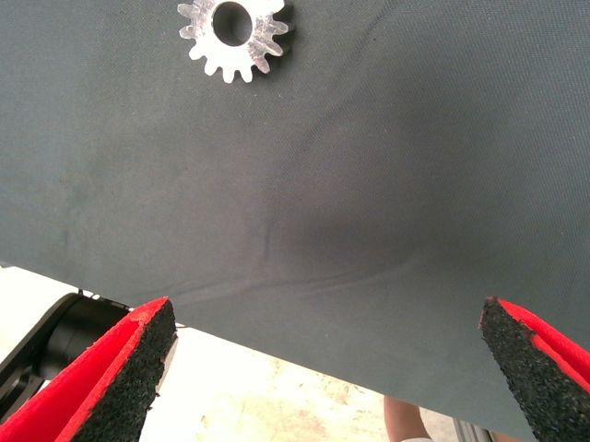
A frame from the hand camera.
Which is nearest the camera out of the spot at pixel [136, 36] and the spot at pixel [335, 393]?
Comparing the spot at pixel [136, 36] with the spot at pixel [335, 393], the nearer to the camera is the spot at pixel [136, 36].
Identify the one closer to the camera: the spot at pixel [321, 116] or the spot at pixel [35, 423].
Of the spot at pixel [321, 116] and the spot at pixel [35, 423], the lower depth value goes to the spot at pixel [35, 423].
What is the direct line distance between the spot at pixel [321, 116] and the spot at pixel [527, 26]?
The Euclidean distance from the spot at pixel [321, 116] to the spot at pixel [527, 26] measures 9.1 cm.
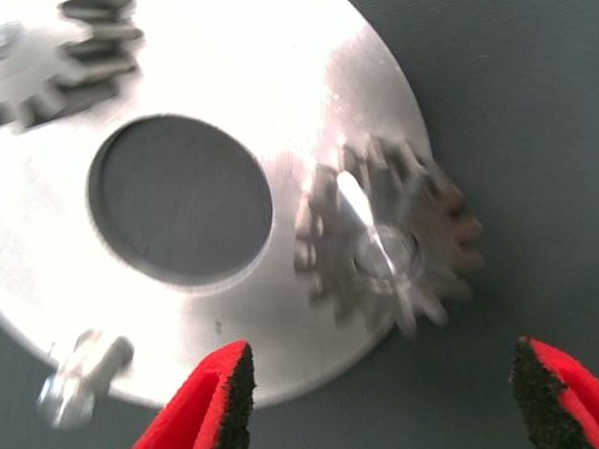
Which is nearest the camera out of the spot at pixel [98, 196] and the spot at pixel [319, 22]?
Comparing the spot at pixel [98, 196] with the spot at pixel [319, 22], the nearer to the camera is the spot at pixel [319, 22].
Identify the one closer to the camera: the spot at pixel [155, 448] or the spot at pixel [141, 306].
Of the spot at pixel [155, 448] and the spot at pixel [141, 306], the lower depth value goes to the spot at pixel [155, 448].
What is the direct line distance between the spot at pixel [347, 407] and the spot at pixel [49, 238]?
The Euclidean distance from the spot at pixel [347, 407] to the spot at pixel [49, 238] measures 10.8 cm.
